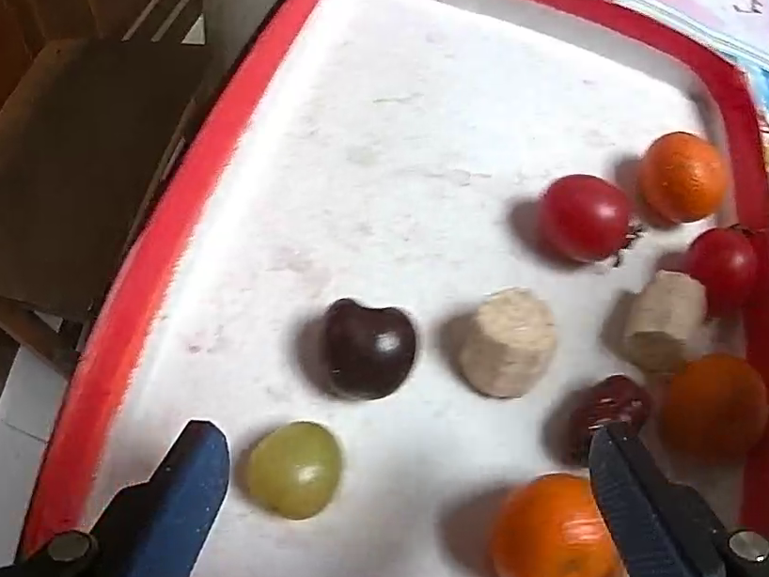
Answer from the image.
**Width across the dark cherry, please. Use centimeters. Digits only.**
2.6

**Who is nearer to the camera, the dark wooden stool or the green grape?**
green grape

**Find the distance between the dark cherry at (369, 349) and the green grape at (296, 471). Use centimeters. Digits only.**
3.8

